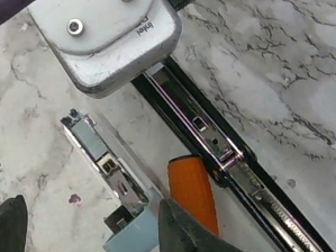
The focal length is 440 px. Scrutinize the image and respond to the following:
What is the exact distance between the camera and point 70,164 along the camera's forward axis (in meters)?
0.340

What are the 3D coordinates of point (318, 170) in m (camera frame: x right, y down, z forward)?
(0.095, 0.029, 0.295)

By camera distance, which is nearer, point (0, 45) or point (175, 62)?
point (175, 62)

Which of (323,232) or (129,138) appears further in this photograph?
(129,138)

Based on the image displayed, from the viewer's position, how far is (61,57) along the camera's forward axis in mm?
148

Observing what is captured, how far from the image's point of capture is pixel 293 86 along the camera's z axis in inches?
12.50

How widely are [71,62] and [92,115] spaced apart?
204mm

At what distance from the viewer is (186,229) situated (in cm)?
11.2

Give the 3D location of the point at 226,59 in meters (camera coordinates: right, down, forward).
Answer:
(0.042, -0.049, 0.336)

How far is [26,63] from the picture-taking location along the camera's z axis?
15.08 inches

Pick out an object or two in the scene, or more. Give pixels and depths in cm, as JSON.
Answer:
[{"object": "pale teal bar", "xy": [131, 242], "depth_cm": 19.7}, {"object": "orange screwdriver handle", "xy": [194, 196], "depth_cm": 28.3}]

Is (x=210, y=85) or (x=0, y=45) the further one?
(x=0, y=45)

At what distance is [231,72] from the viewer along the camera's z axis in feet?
1.088

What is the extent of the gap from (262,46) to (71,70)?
213mm

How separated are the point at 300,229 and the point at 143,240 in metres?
0.111

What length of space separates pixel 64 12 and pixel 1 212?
0.219 feet

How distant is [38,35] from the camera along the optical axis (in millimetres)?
389

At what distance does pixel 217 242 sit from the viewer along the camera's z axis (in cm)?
10.3
